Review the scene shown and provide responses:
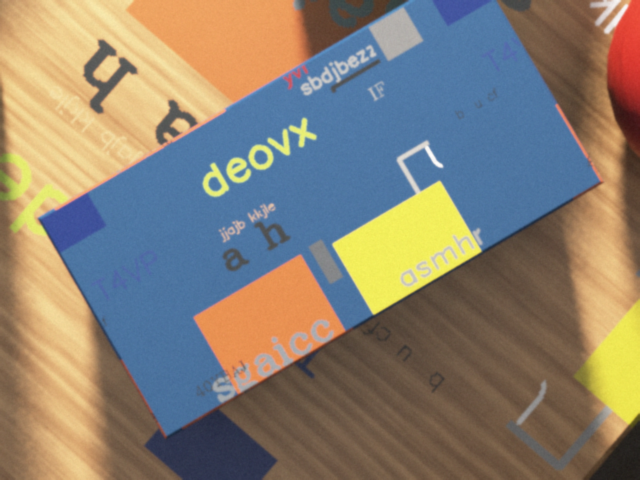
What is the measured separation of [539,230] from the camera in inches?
17.86

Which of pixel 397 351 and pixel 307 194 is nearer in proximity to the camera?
pixel 307 194

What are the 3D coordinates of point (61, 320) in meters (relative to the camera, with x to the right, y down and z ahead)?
(-0.081, 0.025, 0.453)

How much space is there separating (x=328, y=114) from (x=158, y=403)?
0.287 ft

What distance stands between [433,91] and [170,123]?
0.107 m

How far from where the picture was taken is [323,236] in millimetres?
379

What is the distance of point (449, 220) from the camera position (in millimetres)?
379

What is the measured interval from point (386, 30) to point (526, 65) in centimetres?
3.8

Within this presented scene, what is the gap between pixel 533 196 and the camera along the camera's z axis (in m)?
0.379

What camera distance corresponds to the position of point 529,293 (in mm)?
453

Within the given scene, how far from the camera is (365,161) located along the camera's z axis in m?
0.380

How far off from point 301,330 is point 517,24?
13.8cm

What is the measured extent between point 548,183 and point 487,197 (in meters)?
0.016

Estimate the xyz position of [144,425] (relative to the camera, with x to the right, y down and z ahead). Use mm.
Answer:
(-55, 58, 452)

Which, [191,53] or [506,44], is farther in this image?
[191,53]

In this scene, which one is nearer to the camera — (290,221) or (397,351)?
(290,221)

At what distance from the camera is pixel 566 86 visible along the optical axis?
45.5 cm

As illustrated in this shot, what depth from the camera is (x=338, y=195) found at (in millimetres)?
379

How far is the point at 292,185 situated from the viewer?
14.94 inches

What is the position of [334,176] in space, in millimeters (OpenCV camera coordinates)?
(4, -17, 379)

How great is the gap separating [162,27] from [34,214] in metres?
0.071
